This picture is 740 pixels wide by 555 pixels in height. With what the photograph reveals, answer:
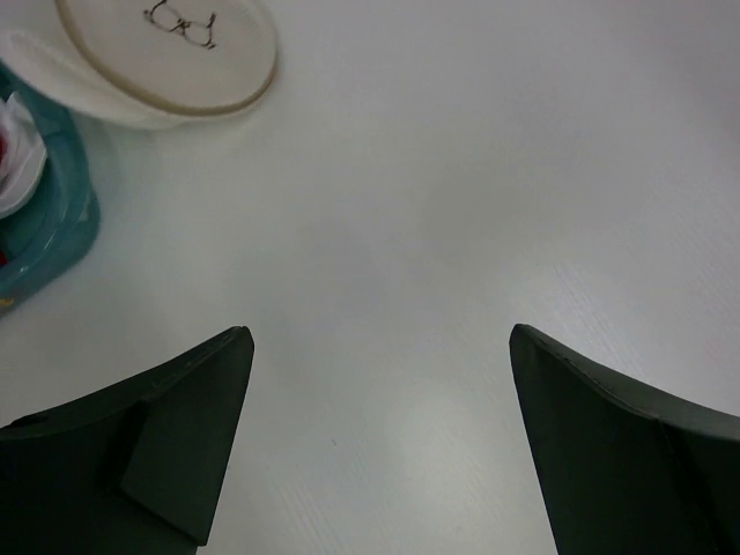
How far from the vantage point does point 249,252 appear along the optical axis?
38.3cm

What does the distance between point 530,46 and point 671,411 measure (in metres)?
0.411

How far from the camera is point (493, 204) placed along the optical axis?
0.384 meters

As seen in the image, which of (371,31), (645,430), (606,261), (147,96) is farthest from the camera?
(371,31)

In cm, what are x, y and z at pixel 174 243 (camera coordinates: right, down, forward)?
(-17.3, -3.0, 38.6)

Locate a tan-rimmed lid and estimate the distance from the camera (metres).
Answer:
[162, 58], 0.354 metres

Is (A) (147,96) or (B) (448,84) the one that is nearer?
(A) (147,96)

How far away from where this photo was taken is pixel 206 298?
1.241 feet

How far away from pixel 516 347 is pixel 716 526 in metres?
0.083

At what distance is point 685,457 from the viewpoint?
6.3 cm

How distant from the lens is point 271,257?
382 millimetres

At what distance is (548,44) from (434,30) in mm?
104

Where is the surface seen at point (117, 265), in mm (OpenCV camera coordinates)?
(-222, -11, 384)

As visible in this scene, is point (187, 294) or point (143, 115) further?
point (187, 294)

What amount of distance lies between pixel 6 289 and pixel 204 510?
0.320 meters

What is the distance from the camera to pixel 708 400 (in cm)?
35.7

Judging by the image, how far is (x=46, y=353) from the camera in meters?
0.375

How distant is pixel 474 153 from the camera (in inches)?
15.40
